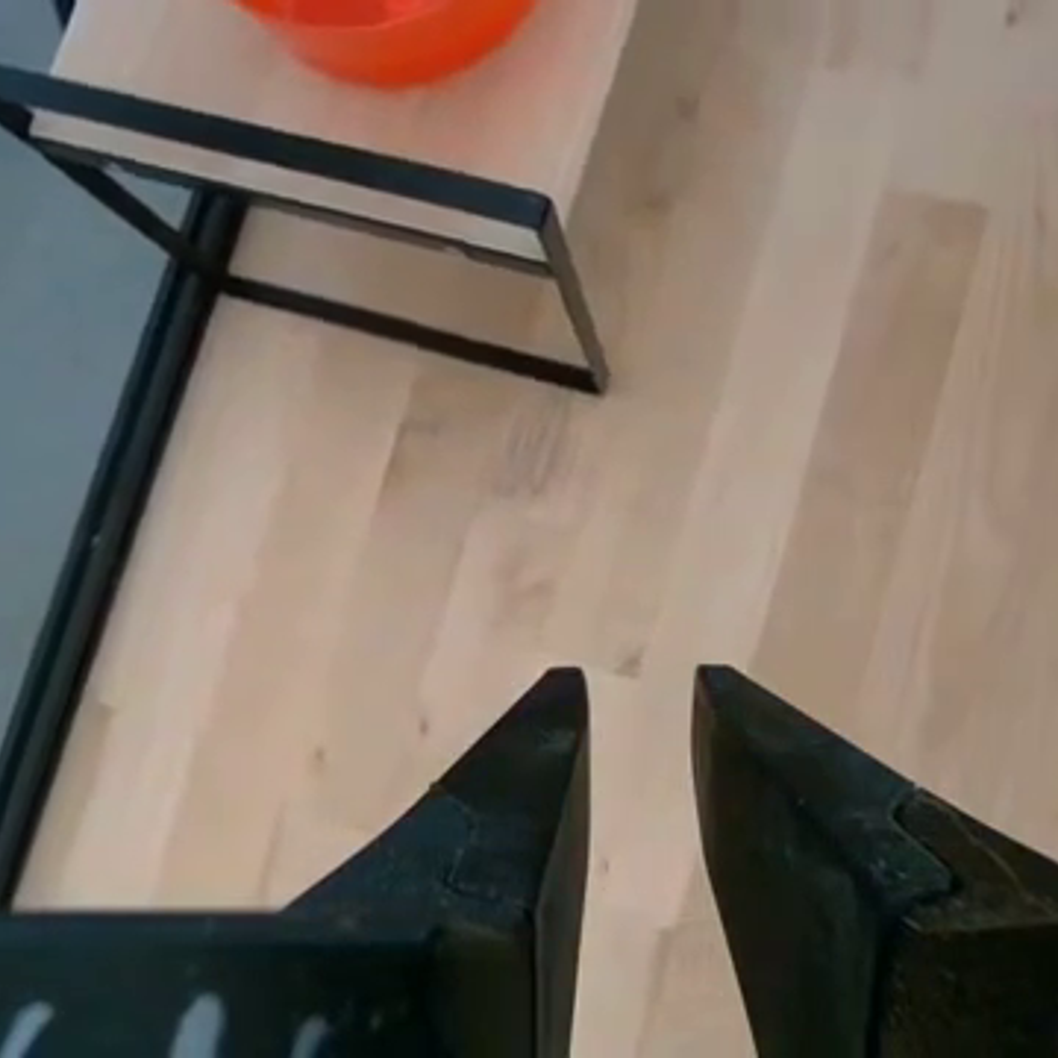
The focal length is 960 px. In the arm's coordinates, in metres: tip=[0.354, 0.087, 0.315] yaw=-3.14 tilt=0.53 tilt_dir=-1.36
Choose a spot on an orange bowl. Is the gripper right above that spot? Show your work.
Orange bowl: pixel (377, 42)
Where the gripper would land: (678, 700)
Gap right in the picture ≈ -0.084 m
Gap up in the picture ≈ 0.195 m
Picture right, in the arm's axes = (cos(yaw), sin(yaw)) = (cos(-3.14), sin(-3.14)) = (-1.000, -0.002)
Picture up, in the arm's axes = (-sin(yaw), cos(yaw)) = (0.002, -1.000)
Move = gap right × picture right + gap up × picture up = -0.084 × (-1.000, -0.002) + 0.195 × (0.002, -1.000) = (0.084, -0.195) m
New position = tip + move = (0.354, 0.087) + (0.084, -0.195) = (0.438, -0.108) m
Length of the move = √(0.084² + (-0.195)²) = 0.212 m
Lined up (within 0.02 m)? 0.212 ≥ 0.02, so no
